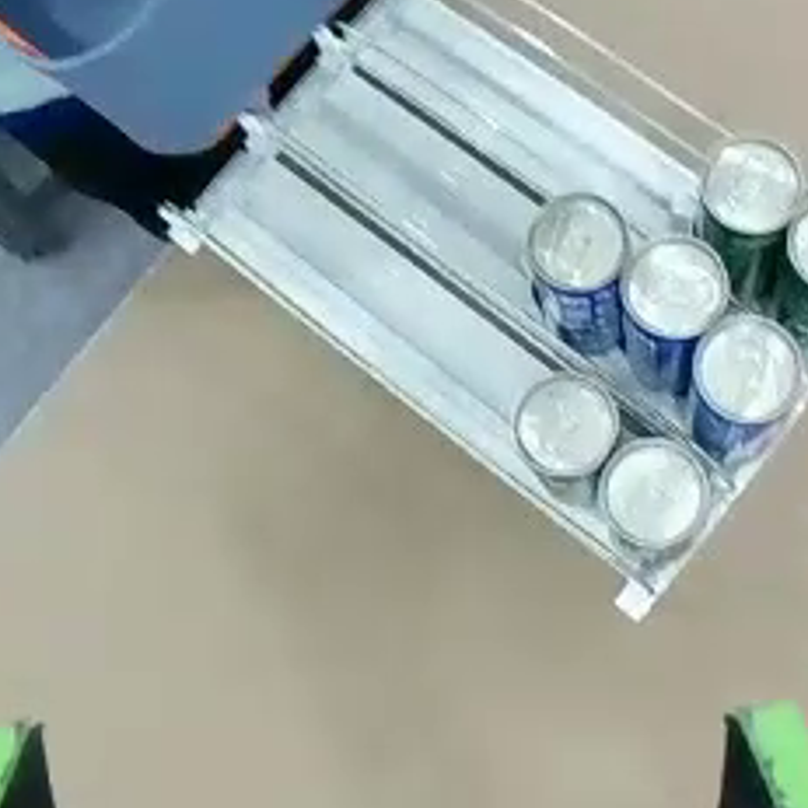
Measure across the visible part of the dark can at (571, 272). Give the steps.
Actual size ≈ 4.4 cm
Opposite edges: (531, 269), (621, 277)
Size in the image = √((621 − 531)² + (277 − 269)²) = 90 px
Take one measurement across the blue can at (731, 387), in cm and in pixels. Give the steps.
Actual size ≈ 5.0 cm
Opposite edges: (692, 385), (797, 392)
Size in the image = √((797 − 692)² + (392 − 385)²) = 105 px
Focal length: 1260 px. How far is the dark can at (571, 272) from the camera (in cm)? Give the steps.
Depth = focal length × actual size ÷ size in the image = 1260 × 4.4 ÷ 90 = 61.6 cm
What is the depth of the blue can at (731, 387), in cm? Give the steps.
Depth = focal length × actual size ÷ size in the image = 1260 × 5.0 ÷ 105 = 60.0 cm
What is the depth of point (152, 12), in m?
0.487
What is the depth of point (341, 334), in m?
0.764
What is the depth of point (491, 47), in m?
0.793
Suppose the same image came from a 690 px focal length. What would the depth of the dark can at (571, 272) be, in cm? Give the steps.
Depth = focal length × actual size ÷ size in the image = 690 × 4.4 ÷ 90 = 33.7 cm
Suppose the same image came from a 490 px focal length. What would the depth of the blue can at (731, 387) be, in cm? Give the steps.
Depth = focal length × actual size ÷ size in the image = 490 × 5.0 ÷ 105 = 23.3 cm
